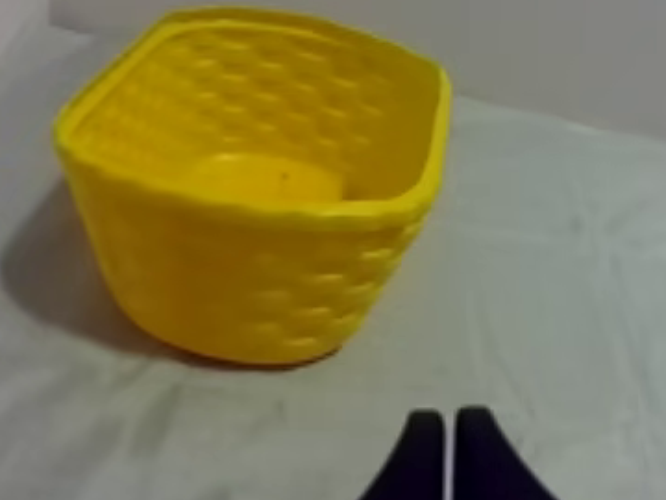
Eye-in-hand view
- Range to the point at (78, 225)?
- The camera is 0.457 m from the point at (78, 225).
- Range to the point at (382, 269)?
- The camera is 0.349 m from the point at (382, 269).
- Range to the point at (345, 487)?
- The camera is 0.324 m from the point at (345, 487).
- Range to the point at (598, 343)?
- The camera is 0.430 m from the point at (598, 343).
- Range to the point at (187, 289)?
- The camera is 0.336 m from the point at (187, 289).
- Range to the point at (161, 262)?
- The camera is 0.327 m from the point at (161, 262).
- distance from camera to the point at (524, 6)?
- Depth: 0.638 m.
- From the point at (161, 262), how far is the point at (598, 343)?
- It comes to 0.274 m.
